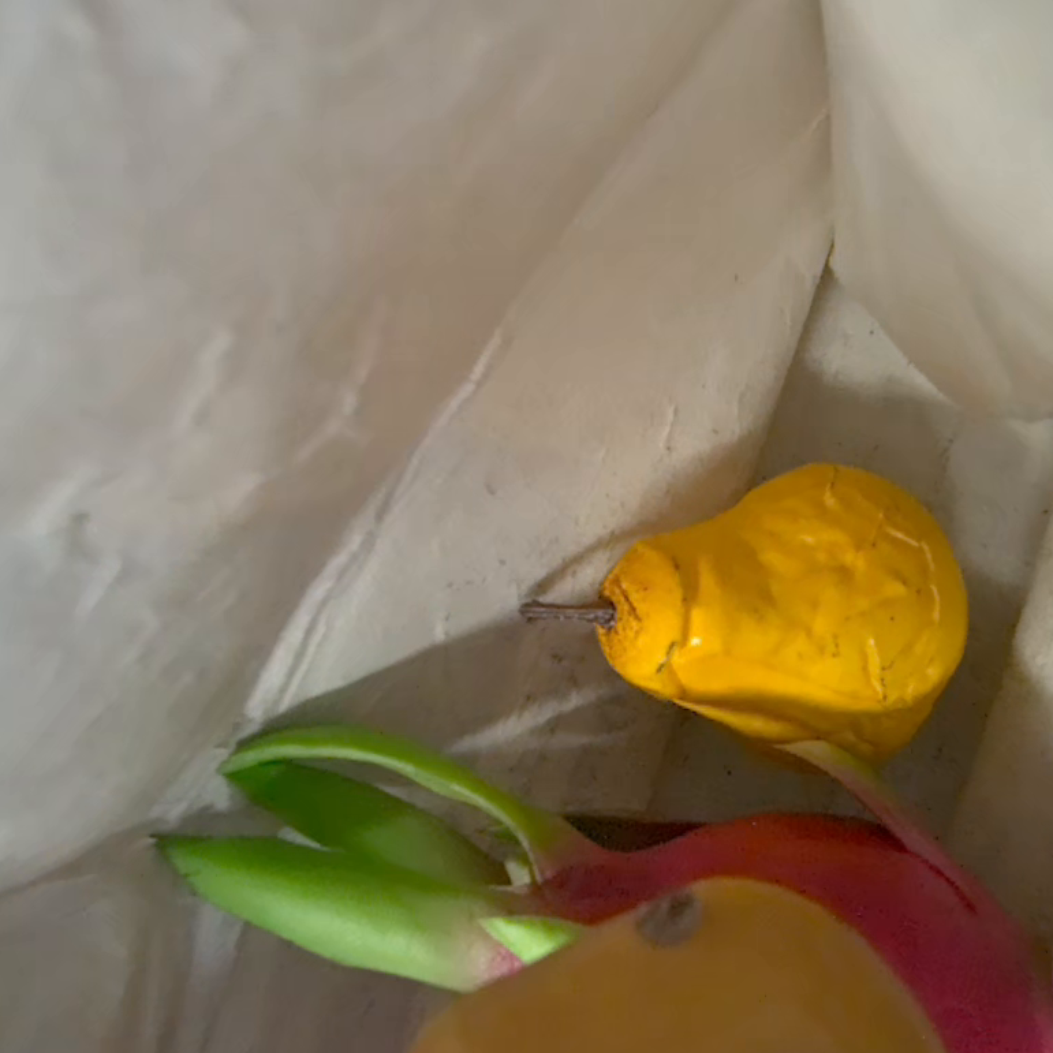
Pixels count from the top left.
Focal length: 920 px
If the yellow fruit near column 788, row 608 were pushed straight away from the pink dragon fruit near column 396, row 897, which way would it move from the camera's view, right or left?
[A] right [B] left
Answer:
[A] right
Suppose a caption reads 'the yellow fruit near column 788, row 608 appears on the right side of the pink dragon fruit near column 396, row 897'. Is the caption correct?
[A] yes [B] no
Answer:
[A] yes
